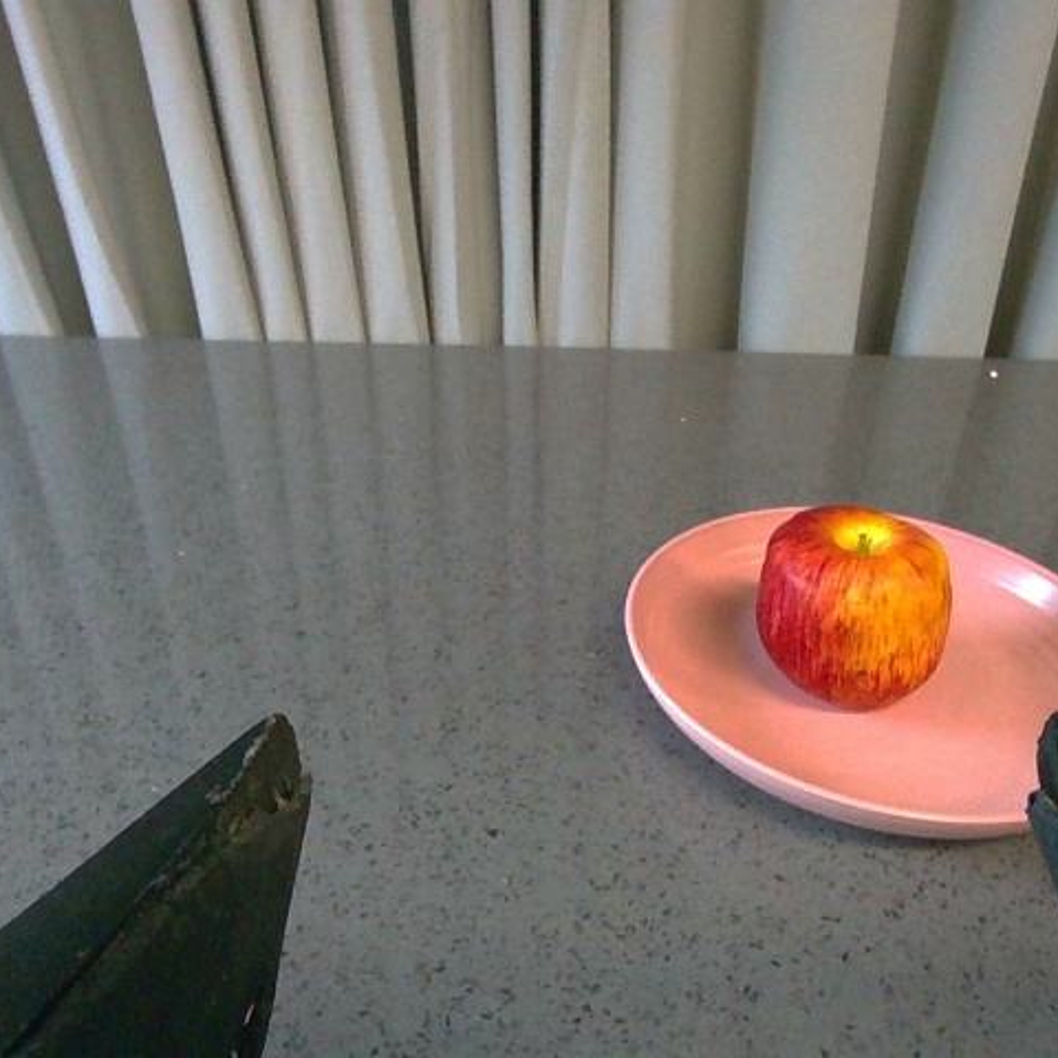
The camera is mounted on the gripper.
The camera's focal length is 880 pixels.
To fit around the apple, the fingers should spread 67 millimeters.
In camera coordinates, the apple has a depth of 297 millimeters.
